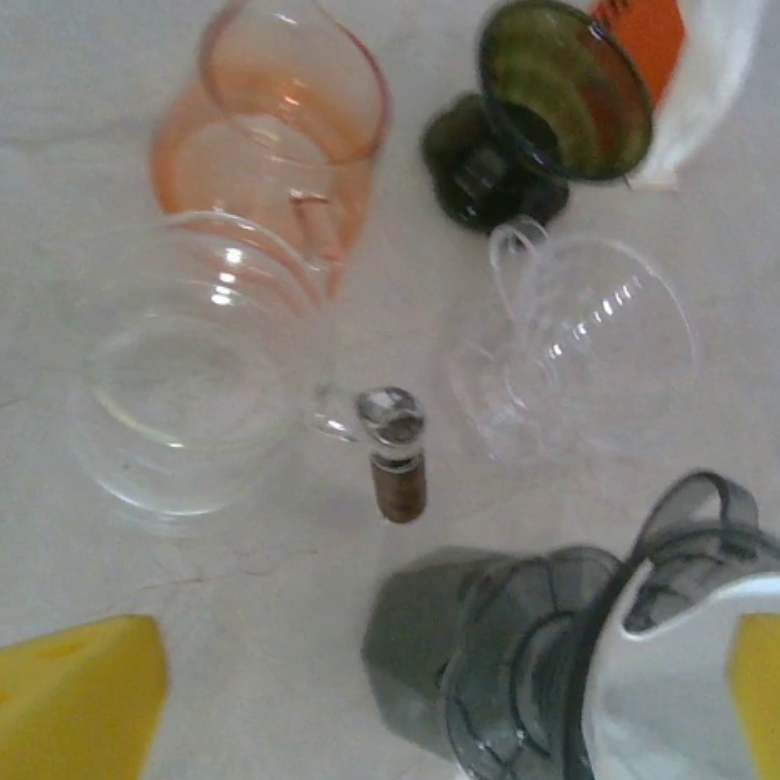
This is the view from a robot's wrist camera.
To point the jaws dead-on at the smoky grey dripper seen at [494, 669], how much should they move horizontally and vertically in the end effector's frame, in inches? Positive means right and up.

(0.7, -4.1)

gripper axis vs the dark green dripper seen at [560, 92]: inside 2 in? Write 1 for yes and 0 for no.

0

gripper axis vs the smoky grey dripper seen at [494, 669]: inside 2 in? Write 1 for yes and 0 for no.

0

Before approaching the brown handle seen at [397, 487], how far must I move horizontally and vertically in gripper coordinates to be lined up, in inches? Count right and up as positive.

(-0.7, -2.6)

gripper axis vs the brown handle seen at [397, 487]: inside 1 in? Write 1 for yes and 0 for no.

0

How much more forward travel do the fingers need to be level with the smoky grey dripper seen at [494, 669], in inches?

3.5

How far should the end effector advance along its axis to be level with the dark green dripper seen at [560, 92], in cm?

33.7

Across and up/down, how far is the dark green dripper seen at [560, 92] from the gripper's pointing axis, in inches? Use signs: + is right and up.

(2.6, 2.7)

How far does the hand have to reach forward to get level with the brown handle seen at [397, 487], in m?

0.140

